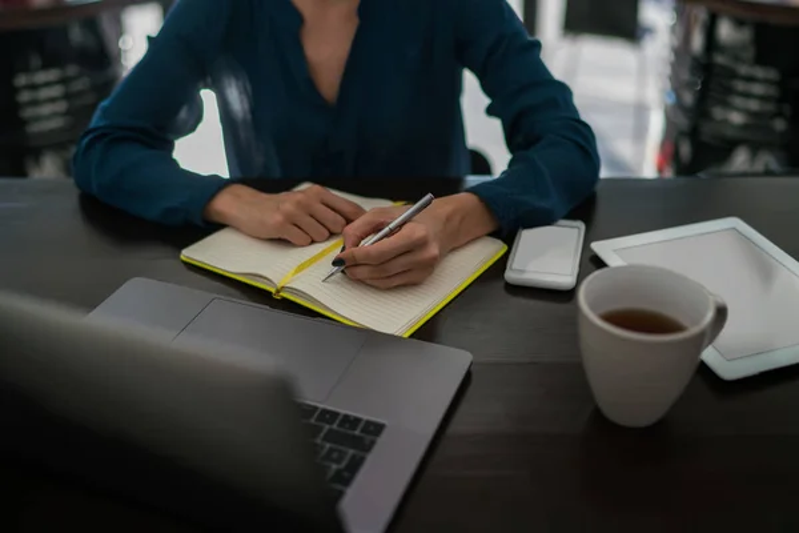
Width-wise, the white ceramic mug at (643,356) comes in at 8 cm.
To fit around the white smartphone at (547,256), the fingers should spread 6 cm.
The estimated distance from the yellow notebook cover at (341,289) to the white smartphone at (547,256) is 18 cm.
